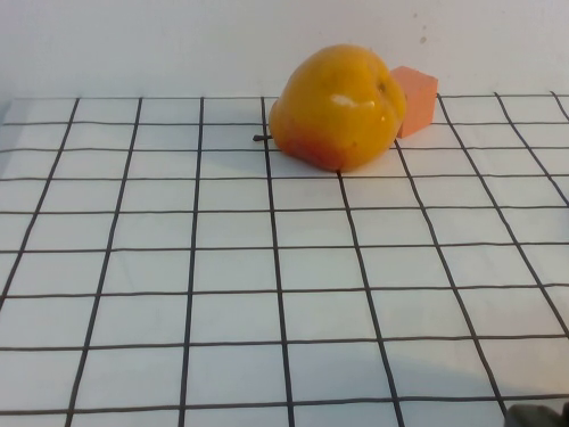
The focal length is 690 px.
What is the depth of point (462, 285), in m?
0.394
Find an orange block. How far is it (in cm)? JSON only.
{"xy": [419, 85], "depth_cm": 51.6}
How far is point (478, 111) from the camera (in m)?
0.569
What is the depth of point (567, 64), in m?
0.590
